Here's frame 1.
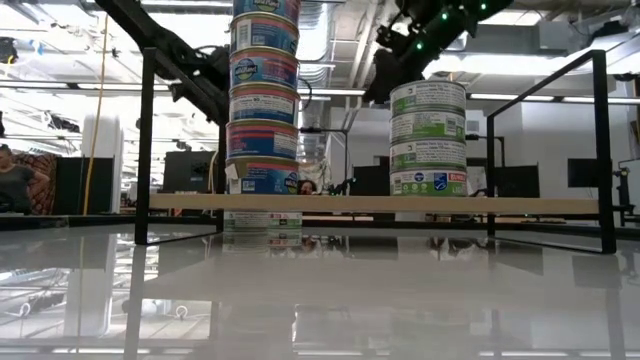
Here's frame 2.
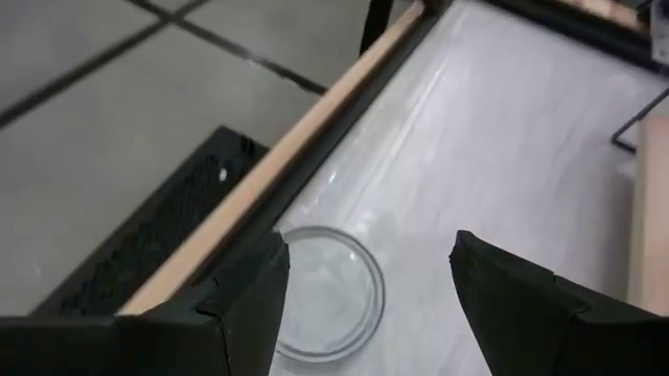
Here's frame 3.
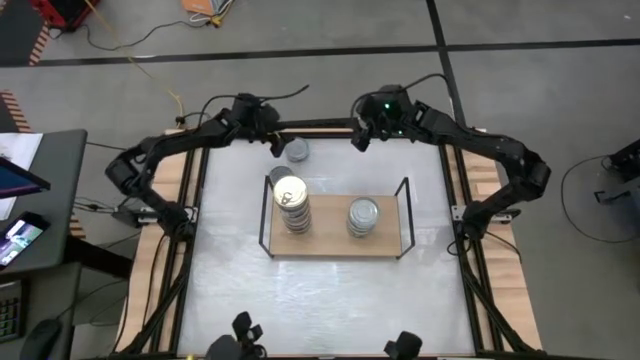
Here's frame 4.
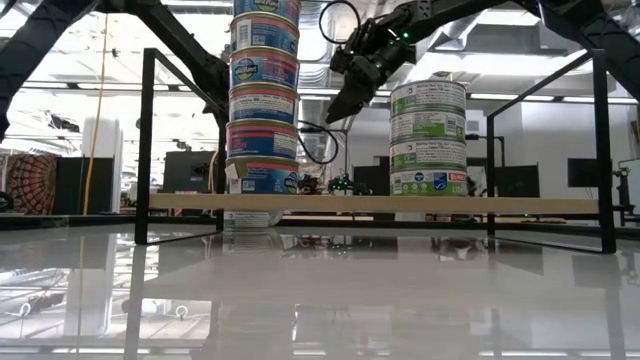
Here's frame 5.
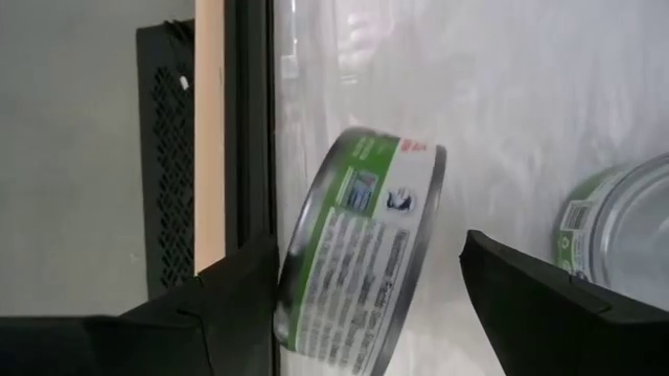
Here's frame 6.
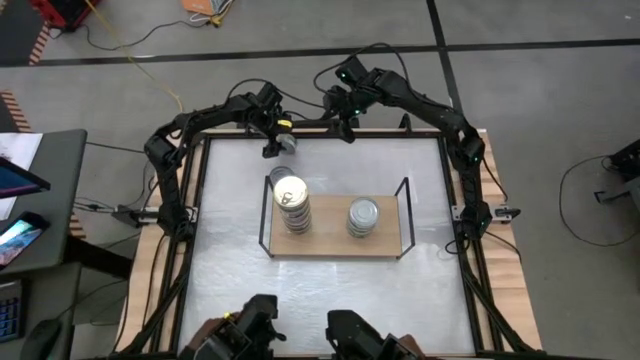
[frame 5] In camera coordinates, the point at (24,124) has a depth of 119.6 centimetres.
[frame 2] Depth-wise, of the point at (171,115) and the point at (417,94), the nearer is the point at (417,94).
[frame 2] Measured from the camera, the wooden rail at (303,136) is 30.1 centimetres away.
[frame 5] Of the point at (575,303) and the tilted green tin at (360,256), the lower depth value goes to the point at (575,303).
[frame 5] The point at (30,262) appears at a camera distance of 115.2 centimetres.
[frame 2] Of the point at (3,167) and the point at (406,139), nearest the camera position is the point at (406,139).
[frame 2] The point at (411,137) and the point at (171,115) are 134.7 centimetres apart.
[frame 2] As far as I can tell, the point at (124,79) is 148.7 centimetres from the camera.
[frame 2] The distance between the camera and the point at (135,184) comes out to 121.4 centimetres.
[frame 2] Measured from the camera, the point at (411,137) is 33.9 centimetres away.
